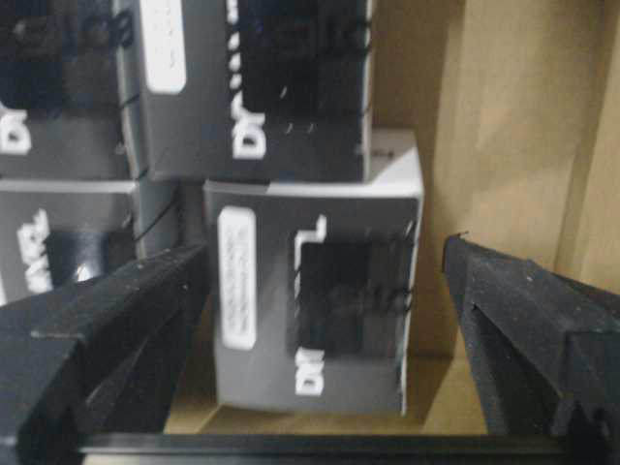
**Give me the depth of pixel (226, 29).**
Maybe 123 millimeters.

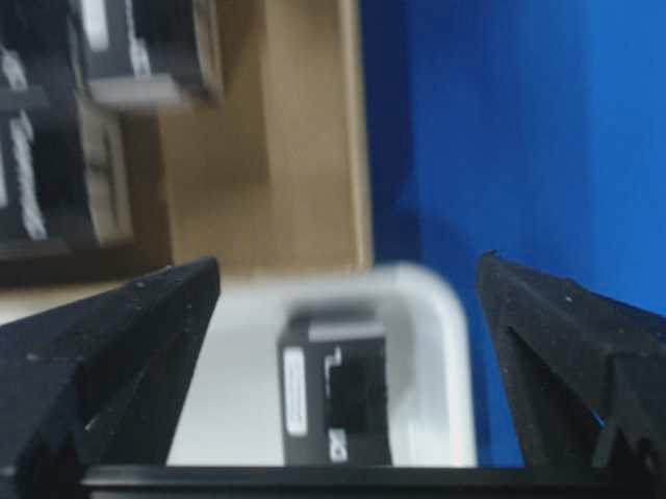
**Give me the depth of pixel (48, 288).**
Maybe 326 millimeters.

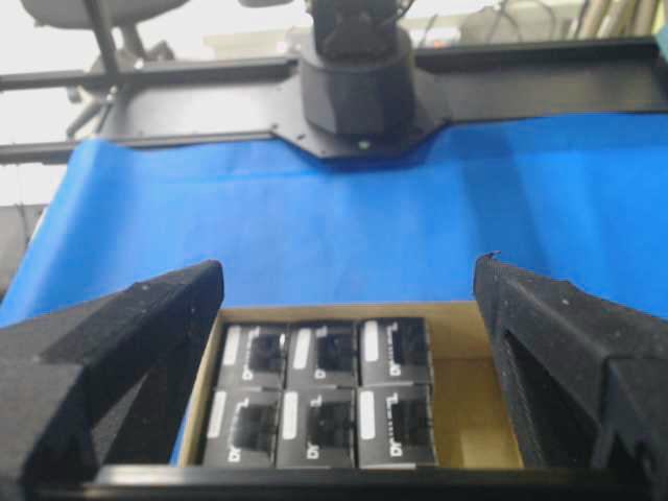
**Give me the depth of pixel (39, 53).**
Maybe 1868 millimeters.

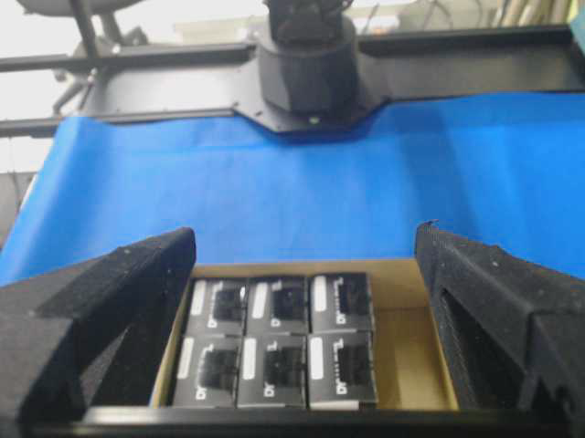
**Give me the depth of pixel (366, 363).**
Maybe 435 millimeters.

